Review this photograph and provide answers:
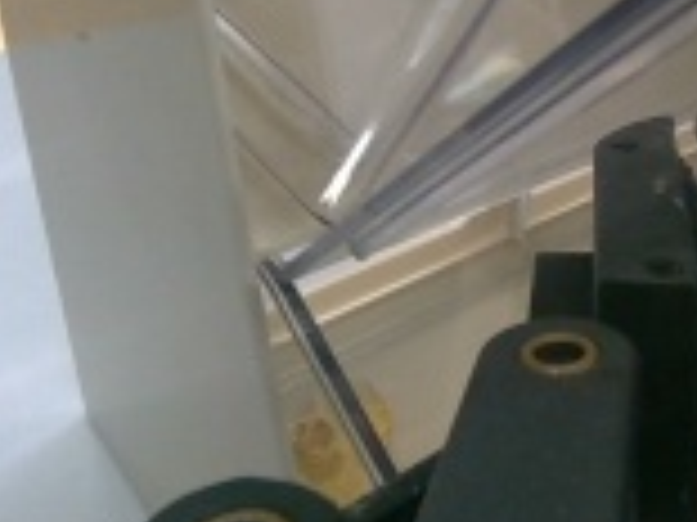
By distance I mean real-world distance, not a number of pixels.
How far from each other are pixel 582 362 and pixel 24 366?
23.6 centimetres

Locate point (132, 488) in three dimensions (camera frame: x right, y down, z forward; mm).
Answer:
(-48, 53, 255)

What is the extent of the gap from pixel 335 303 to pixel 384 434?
47 mm

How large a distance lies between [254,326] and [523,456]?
0.08 meters

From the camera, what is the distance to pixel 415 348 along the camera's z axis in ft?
0.93

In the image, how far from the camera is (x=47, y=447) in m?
0.27

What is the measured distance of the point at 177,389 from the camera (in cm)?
18.5

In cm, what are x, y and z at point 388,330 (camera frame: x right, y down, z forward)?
(1.3, 2.0, 28.8)

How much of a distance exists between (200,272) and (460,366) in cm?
14.1

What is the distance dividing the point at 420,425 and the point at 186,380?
0.10 metres

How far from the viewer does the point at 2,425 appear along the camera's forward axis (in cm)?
27.2

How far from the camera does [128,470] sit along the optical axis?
0.25 metres

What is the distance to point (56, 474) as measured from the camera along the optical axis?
10.28 inches

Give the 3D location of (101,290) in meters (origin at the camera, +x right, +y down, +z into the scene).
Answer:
(-0.046, 0.005, 0.208)

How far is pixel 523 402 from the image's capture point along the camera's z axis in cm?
6.9

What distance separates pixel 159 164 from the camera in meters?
0.15

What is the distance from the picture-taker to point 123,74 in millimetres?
148

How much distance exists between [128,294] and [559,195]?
0.17m
